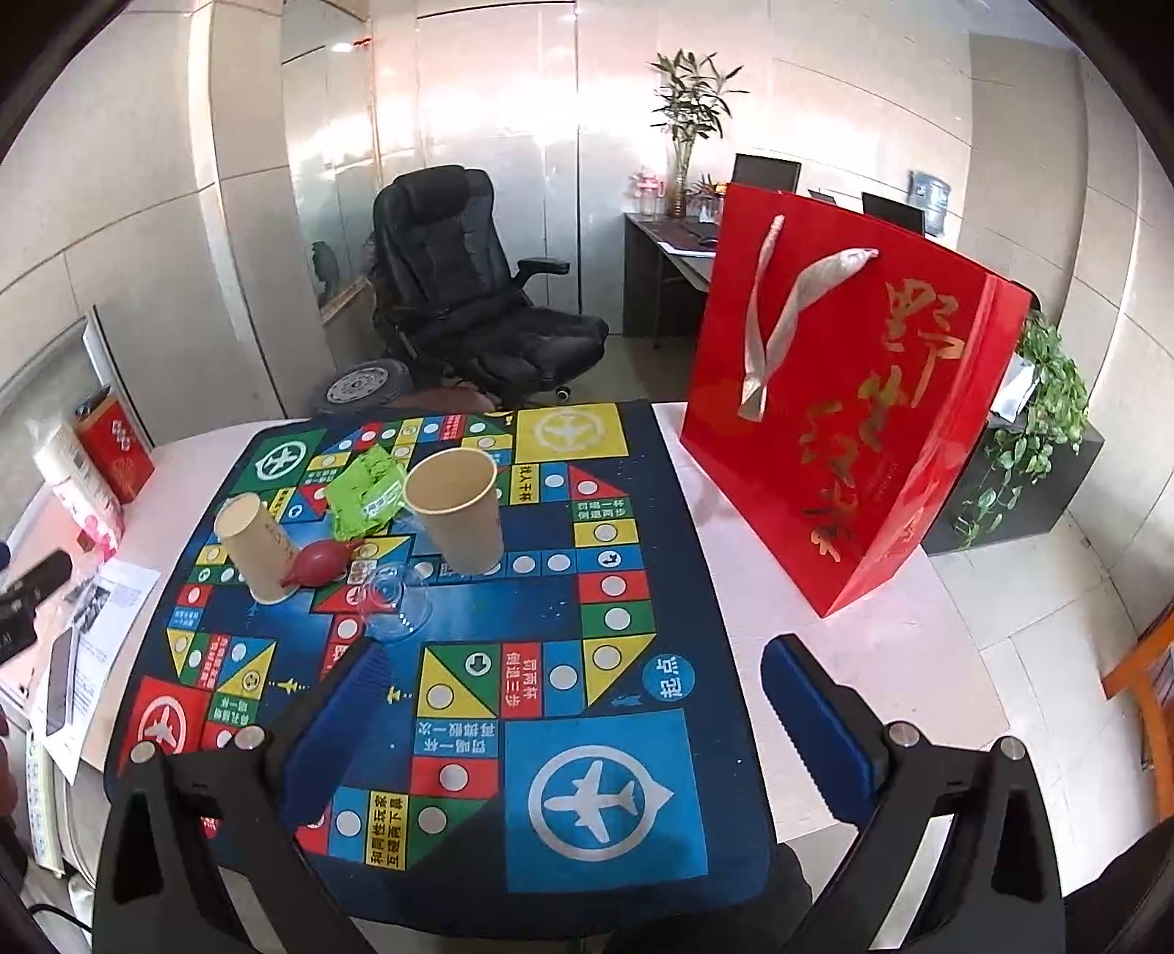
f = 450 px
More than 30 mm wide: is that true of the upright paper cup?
Yes.
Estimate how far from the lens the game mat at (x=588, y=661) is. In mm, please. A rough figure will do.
Around 320 mm.
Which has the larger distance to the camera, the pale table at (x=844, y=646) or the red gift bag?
The pale table.
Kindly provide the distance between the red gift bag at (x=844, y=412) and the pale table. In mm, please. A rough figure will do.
Around 188 mm.
